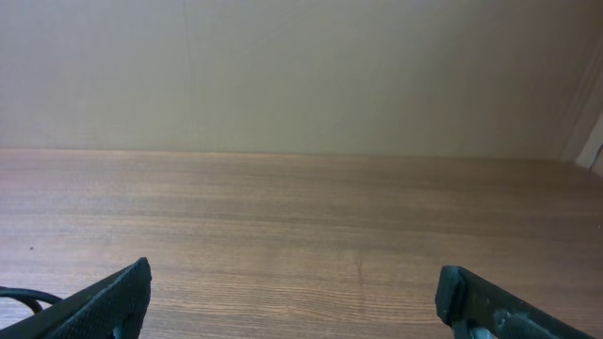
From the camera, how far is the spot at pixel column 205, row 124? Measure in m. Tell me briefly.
About 0.619 meters from the camera.
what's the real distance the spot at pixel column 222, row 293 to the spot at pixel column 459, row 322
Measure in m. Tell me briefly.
About 0.275 meters.
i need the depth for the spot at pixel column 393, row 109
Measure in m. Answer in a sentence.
The camera is 0.591 meters from the spot at pixel column 393, row 109.
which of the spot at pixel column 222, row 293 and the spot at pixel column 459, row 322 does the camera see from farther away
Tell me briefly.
The spot at pixel column 222, row 293, by depth.
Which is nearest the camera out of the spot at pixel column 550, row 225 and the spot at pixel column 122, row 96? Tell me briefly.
The spot at pixel column 550, row 225.
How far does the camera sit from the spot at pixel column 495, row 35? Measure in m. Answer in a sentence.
It's roughly 0.525 meters from the lens.
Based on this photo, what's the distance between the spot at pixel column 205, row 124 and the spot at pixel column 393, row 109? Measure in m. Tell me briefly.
0.374 meters or so.
